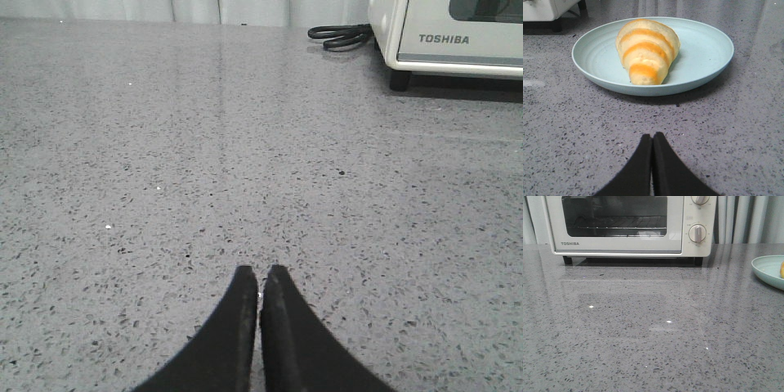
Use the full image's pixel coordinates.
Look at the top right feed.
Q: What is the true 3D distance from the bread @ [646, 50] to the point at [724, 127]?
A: ~11.1 cm
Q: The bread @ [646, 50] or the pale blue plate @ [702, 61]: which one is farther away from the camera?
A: the pale blue plate
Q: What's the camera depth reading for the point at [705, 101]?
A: ~20.8 cm
